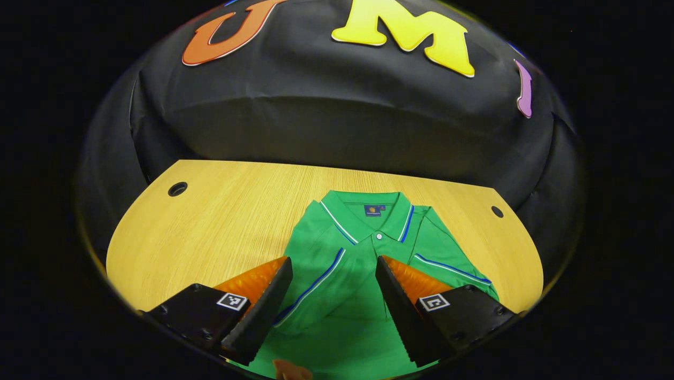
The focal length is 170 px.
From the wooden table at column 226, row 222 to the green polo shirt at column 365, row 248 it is 213 mm.
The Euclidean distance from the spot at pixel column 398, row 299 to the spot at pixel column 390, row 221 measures 188 mm.
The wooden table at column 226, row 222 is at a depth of 220 mm.
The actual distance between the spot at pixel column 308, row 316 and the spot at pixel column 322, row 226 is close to 139 mm.
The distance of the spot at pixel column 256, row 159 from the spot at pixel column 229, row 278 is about 323 mm.
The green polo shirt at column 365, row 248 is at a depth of 220 mm.
